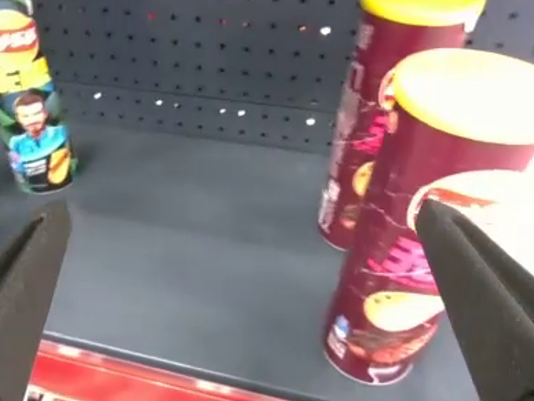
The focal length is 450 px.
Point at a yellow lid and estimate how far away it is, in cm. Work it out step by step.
Pixel: (414, 3)
Edge pixels: (361, 5), (483, 5)
Size in pixels = 483 − 361 = 122 px
Actual size ≈ 6.8 cm
Distance = focal length × actual size / size in pixels = 450 × 6.8 / 122 = 25.1 cm
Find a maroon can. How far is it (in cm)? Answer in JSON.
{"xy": [481, 101], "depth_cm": 17.1}
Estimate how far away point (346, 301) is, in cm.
26.9
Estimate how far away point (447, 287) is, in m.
0.11
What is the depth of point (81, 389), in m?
0.34
